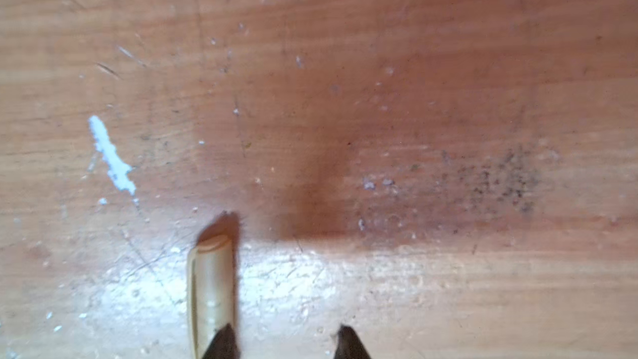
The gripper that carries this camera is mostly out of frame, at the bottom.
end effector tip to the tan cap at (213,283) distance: 4 centimetres
